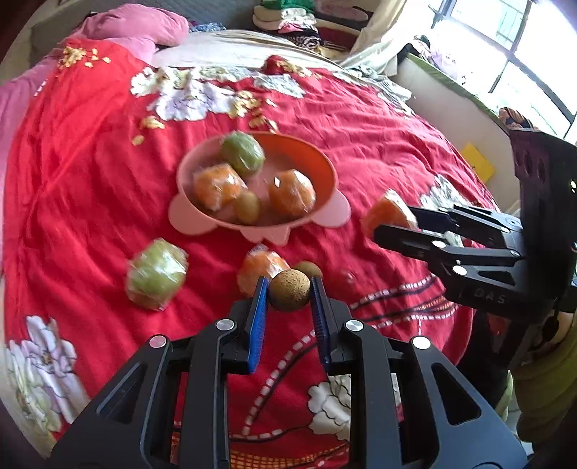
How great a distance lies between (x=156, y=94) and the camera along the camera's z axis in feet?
0.931

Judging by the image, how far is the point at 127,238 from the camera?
0.153 meters

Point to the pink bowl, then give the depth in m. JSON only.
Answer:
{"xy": [326, 170], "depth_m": 0.226}

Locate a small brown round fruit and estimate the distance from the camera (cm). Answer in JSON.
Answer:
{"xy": [289, 290], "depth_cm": 10.8}

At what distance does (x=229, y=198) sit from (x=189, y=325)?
108mm

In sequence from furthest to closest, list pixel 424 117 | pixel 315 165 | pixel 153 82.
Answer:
pixel 424 117
pixel 153 82
pixel 315 165

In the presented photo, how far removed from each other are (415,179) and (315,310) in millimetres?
270

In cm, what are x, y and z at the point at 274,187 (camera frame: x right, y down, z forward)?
(-1.1, -3.7, 18.5)

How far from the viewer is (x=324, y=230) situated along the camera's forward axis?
201 mm

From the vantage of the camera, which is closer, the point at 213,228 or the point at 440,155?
the point at 213,228

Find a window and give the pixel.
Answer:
(523, 84)

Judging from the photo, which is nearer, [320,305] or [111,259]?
[320,305]

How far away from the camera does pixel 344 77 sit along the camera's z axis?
1.733ft

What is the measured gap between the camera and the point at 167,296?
124mm

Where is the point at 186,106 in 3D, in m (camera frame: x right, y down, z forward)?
(-0.150, -0.183, 0.264)

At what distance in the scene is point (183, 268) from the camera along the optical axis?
0.138m

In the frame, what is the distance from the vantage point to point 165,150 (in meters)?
0.204

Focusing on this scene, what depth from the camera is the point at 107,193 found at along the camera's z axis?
0.163m

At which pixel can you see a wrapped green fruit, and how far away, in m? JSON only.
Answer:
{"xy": [157, 276], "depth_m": 0.120}

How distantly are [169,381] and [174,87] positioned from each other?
454 millimetres

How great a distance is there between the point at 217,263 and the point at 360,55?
1.761 metres
